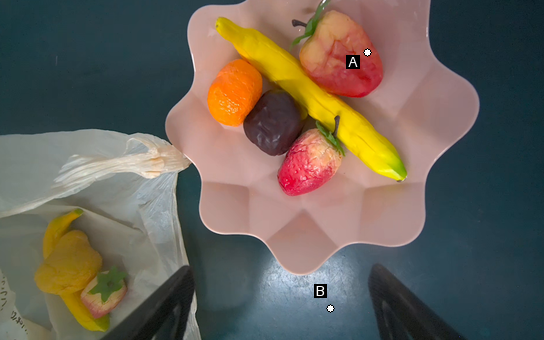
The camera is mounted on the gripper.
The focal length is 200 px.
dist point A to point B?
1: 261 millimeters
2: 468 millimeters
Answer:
1: 261 millimeters
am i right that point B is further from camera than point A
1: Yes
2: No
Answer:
1: Yes
